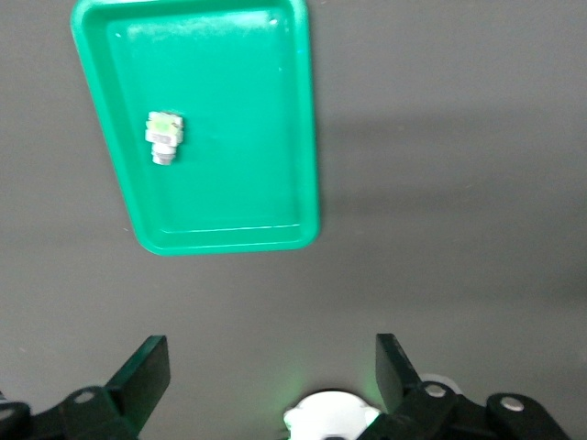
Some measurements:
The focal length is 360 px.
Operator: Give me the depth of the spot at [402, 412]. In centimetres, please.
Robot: 9.5
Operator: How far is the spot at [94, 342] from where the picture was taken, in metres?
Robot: 0.655
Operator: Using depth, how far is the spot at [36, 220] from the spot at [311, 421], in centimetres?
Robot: 58.1
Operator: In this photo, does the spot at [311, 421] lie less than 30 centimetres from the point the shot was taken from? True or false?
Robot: false
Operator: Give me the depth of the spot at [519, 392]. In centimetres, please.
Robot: 68.9
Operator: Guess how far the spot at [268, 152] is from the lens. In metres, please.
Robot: 0.483
